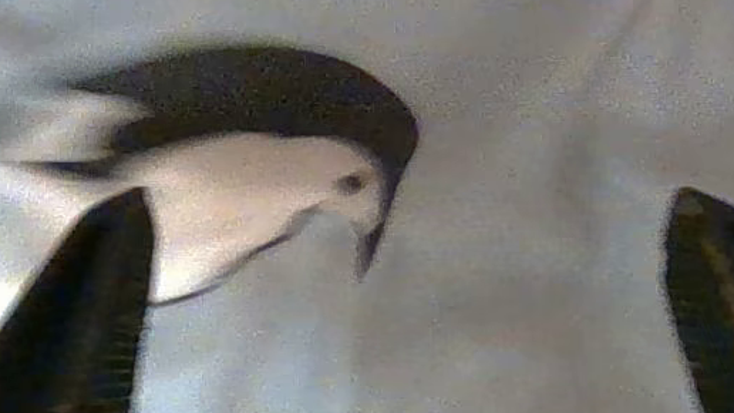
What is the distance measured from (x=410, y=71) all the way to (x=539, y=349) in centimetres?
10.0

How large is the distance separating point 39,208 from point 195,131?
6.7 cm

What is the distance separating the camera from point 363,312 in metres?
0.310

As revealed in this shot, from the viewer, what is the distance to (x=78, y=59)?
0.328m

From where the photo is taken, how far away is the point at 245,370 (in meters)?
0.321

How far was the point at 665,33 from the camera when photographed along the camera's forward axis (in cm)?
29.1

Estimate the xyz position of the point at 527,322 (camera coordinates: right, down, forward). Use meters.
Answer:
(0.052, 0.038, 0.298)

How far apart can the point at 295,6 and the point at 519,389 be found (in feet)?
0.484

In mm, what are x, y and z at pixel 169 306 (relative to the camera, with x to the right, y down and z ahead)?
(-71, 36, 327)

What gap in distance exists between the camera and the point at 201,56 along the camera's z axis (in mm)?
319

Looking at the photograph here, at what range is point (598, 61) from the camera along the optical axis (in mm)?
294

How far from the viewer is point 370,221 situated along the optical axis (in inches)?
12.21

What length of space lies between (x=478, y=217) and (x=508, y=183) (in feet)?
0.048

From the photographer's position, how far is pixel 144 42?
12.72 inches

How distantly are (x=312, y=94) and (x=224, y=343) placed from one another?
0.093 metres

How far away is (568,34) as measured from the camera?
296 millimetres

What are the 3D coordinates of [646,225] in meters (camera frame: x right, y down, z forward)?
(0.088, 0.006, 0.292)

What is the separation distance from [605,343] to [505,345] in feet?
0.103
